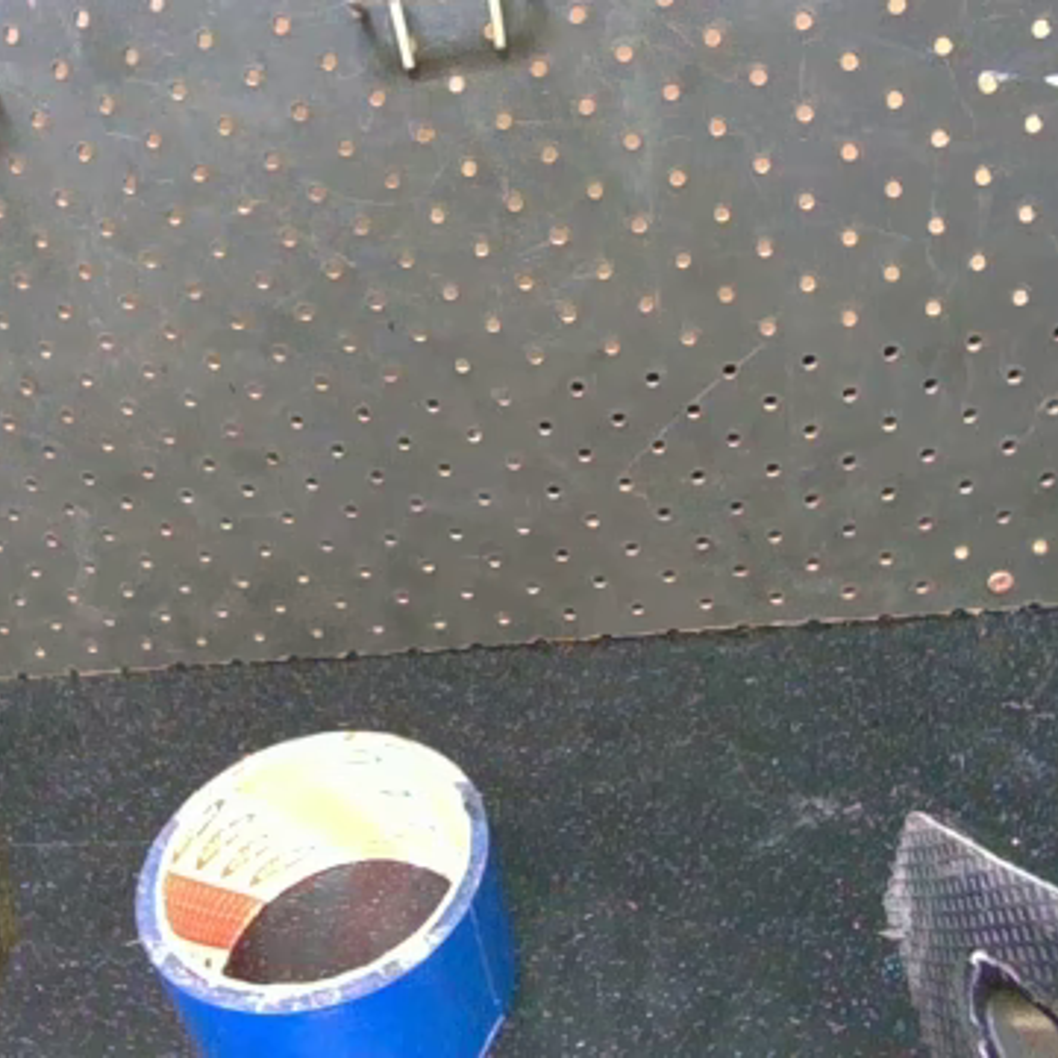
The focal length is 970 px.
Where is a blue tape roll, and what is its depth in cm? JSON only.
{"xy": [418, 1003], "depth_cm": 21.4}
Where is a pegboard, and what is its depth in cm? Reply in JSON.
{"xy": [721, 312], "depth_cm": 31.3}
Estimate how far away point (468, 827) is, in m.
0.240
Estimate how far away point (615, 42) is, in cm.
28.2
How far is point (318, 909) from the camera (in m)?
0.287
